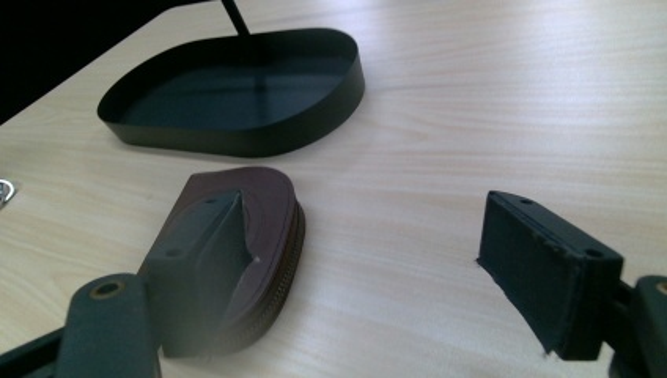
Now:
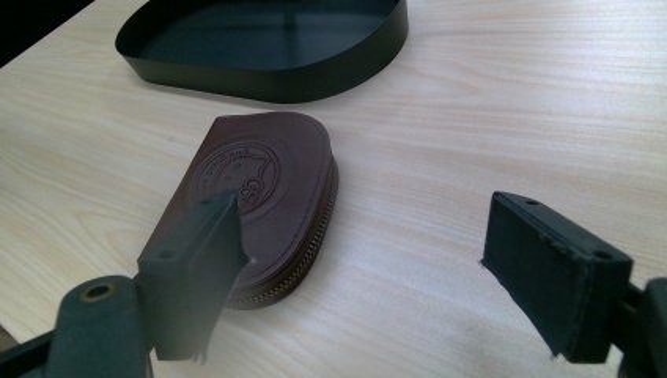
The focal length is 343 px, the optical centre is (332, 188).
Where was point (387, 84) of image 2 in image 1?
[348, 135]
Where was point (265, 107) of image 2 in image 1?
[236, 163]
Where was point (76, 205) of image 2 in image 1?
[53, 267]
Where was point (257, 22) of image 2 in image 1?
[230, 86]
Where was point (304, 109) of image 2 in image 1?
[272, 162]
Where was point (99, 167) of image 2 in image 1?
[78, 228]
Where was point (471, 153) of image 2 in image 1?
[422, 193]
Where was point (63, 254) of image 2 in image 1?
[38, 317]
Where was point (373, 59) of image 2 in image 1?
[333, 114]
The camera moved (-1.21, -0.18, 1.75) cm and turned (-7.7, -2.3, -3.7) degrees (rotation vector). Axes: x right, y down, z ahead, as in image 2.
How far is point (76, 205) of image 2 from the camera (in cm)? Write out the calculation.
Same point in image 1: (53, 267)
Lens distortion: small
Without the rotation = (53, 267) rotated by (7.7, 2.3, 3.7) degrees = (77, 201)
Shift in y = 201 - 205 = -4 px, too small to triangulate
Depth by eye ≈ 24.6 cm
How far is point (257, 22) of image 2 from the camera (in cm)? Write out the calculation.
Same point in image 1: (230, 86)
Lens distortion: small
Without the rotation = (230, 86) rotated by (7.7, 2.3, 3.7) degrees = (248, 29)
Shift in x = 248 - 257 = -9 px, too small to triangulate
Depth by eye ≈ 33.6 cm
